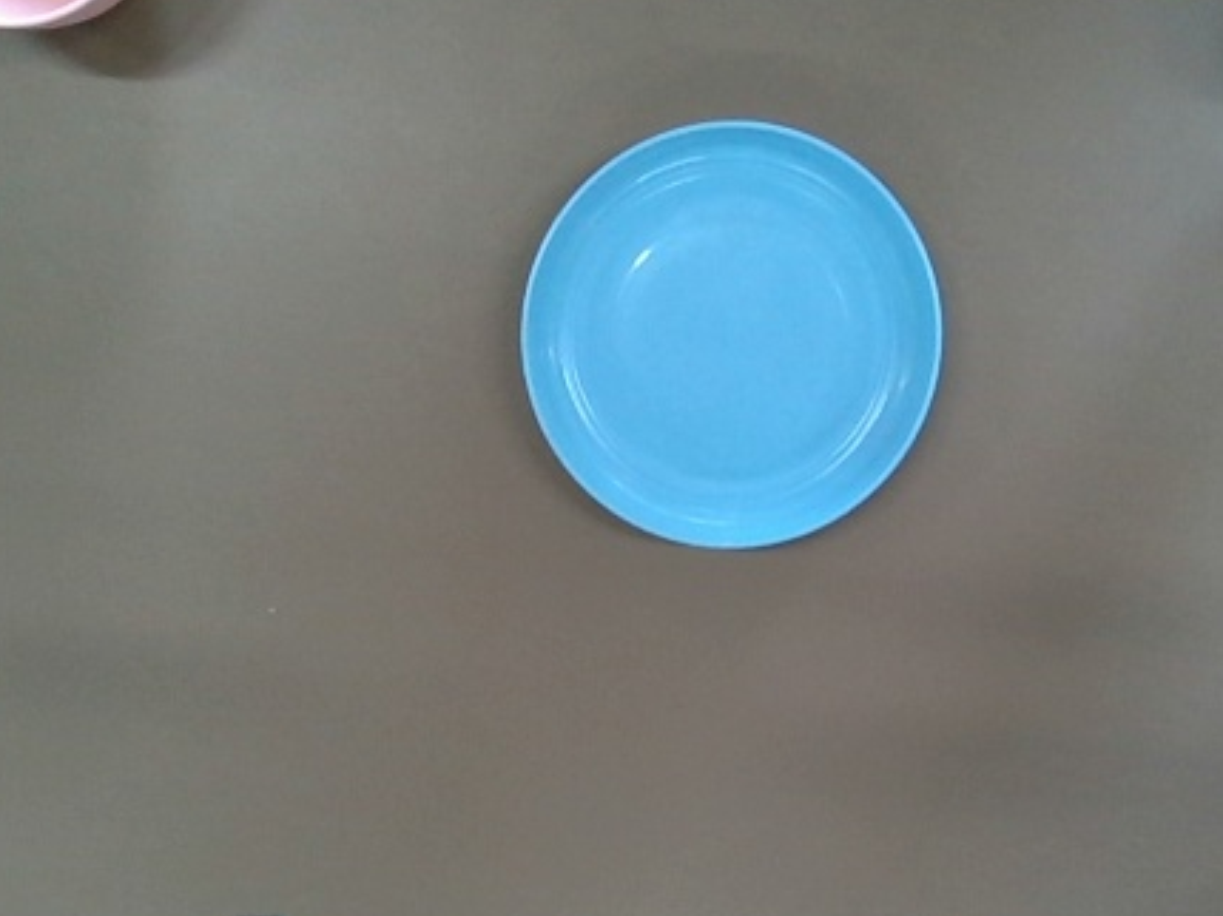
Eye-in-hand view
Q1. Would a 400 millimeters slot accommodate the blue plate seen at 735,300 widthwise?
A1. Yes.

